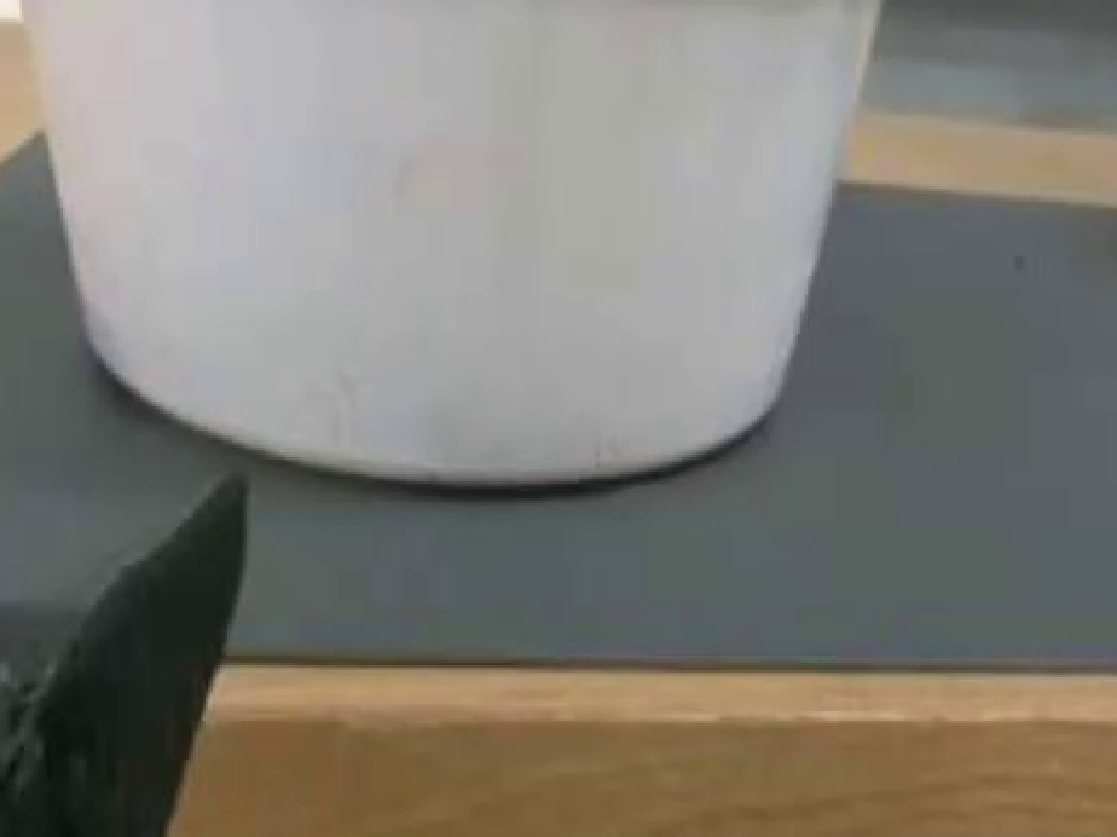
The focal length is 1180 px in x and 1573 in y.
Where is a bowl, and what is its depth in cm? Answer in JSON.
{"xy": [438, 148], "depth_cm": 23.4}
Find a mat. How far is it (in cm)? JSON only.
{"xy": [992, 426], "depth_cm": 35.6}
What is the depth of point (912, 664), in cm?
24.7
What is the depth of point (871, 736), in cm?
23.9
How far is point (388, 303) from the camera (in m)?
0.25
